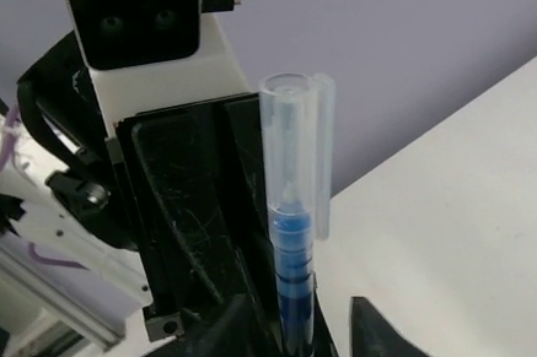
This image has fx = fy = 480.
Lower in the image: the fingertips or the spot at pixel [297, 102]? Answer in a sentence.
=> The fingertips are lower in the image.
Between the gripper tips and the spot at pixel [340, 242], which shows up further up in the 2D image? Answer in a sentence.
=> The spot at pixel [340, 242] is further up in the 2D image.
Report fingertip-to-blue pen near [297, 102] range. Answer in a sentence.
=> The blue pen sits 7.4 centimeters from the gripper's fingertips.
